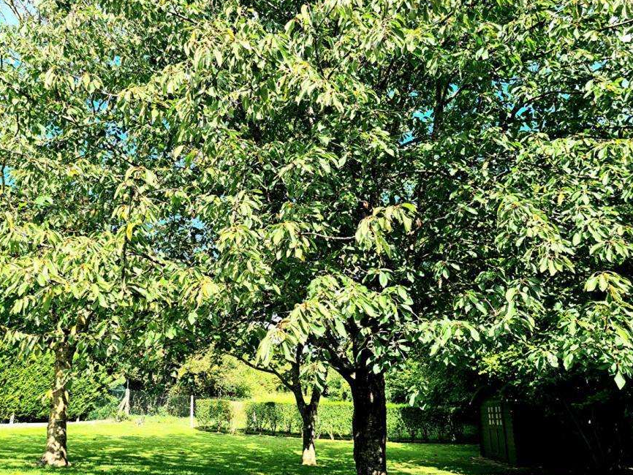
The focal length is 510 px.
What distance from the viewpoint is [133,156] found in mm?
8318

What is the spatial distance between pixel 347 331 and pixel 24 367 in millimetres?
24655

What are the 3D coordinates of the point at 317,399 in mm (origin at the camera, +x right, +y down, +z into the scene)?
(31, 4847, 15152)

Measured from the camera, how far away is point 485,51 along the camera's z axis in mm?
5739

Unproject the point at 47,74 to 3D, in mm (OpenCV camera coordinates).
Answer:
(-2961, -1797, 5635)

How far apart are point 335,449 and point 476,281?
1955 cm

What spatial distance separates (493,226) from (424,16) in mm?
2411

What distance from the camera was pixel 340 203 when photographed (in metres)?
6.87

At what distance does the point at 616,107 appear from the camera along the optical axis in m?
6.93

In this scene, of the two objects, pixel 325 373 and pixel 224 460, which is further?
pixel 224 460

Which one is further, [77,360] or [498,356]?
[498,356]

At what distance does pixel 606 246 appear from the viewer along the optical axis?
16.2ft

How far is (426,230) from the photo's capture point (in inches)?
268

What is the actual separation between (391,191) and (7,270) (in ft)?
16.2

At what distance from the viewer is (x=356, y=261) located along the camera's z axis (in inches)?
244

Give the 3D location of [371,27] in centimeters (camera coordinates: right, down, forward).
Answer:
(56, -214, 535)

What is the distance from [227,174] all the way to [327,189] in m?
1.13

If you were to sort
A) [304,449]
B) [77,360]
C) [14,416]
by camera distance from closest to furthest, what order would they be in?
1. [77,360]
2. [304,449]
3. [14,416]

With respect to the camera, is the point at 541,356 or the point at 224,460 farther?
the point at 224,460

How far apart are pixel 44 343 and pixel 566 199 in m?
8.54

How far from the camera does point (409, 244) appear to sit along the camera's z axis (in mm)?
6847

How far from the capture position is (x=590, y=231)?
15.6 ft

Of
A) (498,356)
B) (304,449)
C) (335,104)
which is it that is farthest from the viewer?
(304,449)
